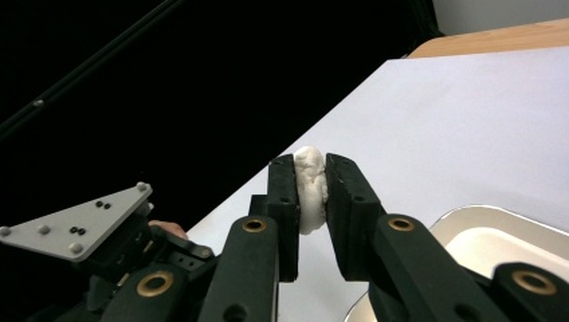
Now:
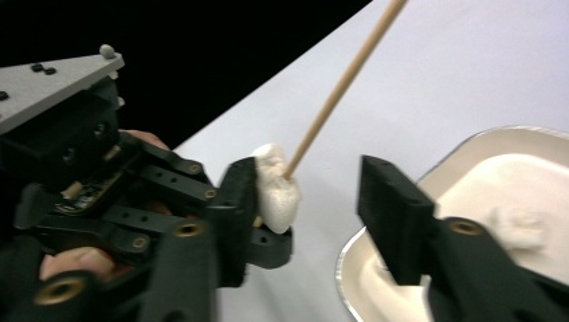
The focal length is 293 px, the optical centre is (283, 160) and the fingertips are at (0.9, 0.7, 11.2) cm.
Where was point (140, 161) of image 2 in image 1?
[166, 250]
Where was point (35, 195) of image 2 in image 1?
[97, 283]
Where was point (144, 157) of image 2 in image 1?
[169, 247]
